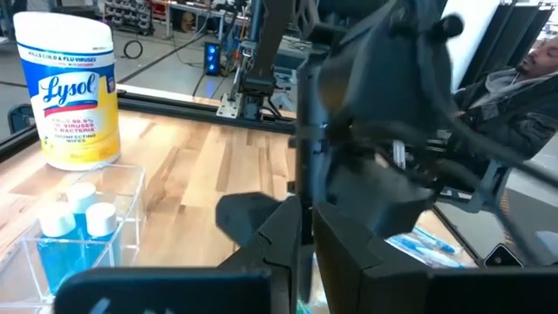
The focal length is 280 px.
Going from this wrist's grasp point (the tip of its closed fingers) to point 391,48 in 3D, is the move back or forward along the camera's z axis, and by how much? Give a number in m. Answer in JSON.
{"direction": "forward", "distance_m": 0.033}

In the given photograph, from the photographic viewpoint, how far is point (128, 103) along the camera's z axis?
667 millimetres

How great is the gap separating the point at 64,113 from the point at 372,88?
42.7cm

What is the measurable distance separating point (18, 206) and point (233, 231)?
0.34 meters

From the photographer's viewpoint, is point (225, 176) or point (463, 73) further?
point (463, 73)

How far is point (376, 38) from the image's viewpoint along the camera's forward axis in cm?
14.0

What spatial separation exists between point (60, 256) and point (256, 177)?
32.4cm

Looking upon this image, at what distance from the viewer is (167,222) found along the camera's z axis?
38.0 centimetres

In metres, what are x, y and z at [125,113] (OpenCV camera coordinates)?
(-0.358, -0.106, 0.647)

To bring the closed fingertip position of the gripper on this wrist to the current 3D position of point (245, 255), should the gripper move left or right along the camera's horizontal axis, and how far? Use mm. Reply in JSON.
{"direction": "left", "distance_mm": 18}

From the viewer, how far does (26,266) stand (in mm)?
289

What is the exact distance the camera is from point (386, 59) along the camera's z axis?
0.467 ft

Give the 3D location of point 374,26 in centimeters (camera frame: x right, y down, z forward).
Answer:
(4.7, -6.7, 14.1)

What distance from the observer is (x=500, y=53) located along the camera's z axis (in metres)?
3.39

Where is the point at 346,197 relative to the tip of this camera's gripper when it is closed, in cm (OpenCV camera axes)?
(3.7, 0.8, 9.6)

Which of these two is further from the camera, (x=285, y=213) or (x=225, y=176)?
(x=225, y=176)

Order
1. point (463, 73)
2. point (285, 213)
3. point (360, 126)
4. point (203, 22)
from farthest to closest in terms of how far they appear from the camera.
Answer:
point (203, 22) > point (463, 73) > point (360, 126) > point (285, 213)

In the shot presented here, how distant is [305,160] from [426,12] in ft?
0.40

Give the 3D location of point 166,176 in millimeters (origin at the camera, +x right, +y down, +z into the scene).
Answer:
(-193, 28, 471)

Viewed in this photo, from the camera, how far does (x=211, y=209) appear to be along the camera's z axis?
420 millimetres

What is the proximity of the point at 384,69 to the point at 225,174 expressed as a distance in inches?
15.92

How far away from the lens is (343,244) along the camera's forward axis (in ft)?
0.23

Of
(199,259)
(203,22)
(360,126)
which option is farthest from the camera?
(203,22)

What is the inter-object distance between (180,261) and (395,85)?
0.30 metres

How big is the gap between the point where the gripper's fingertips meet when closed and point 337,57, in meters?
0.10

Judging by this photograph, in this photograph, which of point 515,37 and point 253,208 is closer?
point 253,208

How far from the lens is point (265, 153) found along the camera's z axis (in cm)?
60.8
